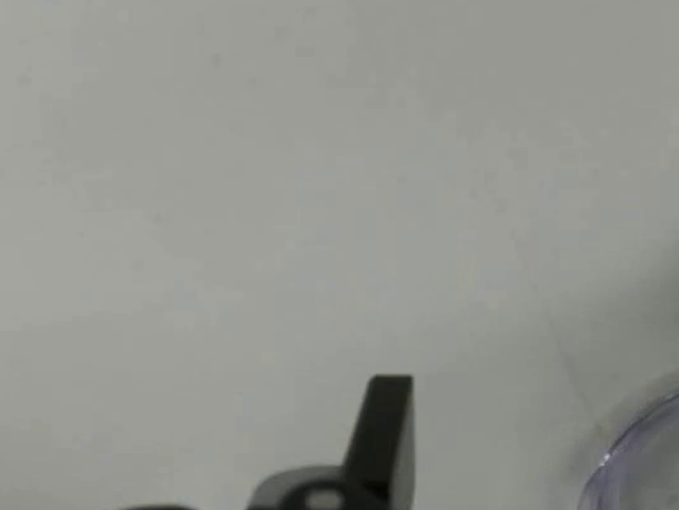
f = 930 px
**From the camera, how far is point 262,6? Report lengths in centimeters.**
about 20.8 cm

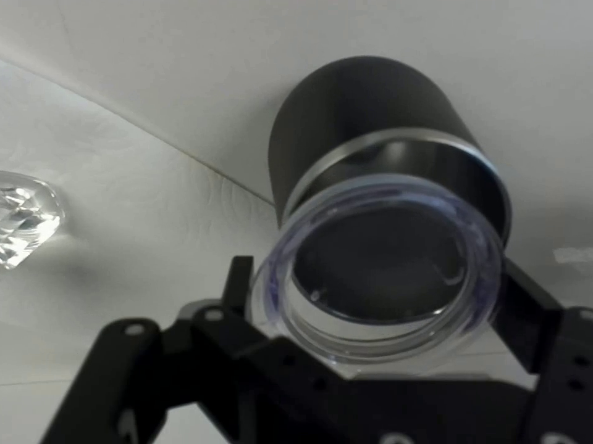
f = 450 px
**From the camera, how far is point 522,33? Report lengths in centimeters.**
about 23.3 cm

